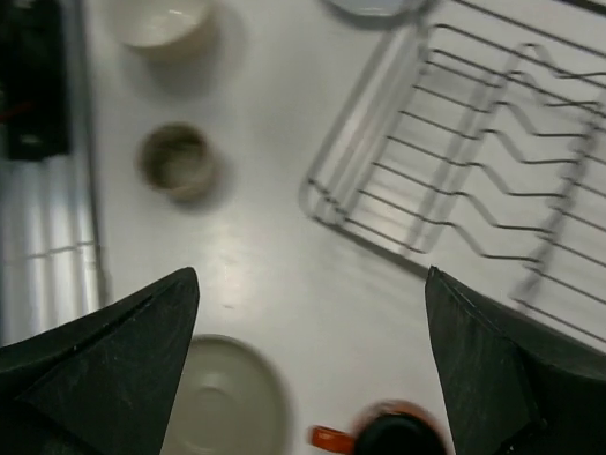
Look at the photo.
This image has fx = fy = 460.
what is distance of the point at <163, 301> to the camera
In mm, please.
121 mm.
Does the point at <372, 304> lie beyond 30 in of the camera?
No.
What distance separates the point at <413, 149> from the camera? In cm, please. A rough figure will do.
44 cm.
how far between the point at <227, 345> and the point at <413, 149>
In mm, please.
256 mm.
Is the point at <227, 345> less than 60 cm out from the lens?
Yes.
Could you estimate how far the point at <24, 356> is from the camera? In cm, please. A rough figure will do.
8 cm.
